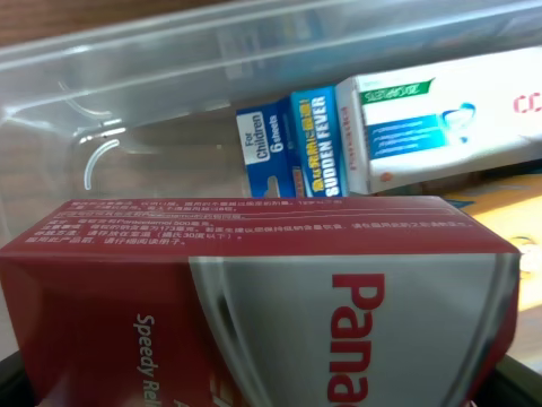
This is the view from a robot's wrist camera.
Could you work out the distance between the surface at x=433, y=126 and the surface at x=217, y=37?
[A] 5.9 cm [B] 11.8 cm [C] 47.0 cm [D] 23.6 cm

[B]

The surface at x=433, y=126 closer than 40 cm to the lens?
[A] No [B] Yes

[B]

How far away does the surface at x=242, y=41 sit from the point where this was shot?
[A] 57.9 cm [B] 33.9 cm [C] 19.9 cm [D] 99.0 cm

[C]

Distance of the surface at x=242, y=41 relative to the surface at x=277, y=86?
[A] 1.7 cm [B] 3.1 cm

[B]

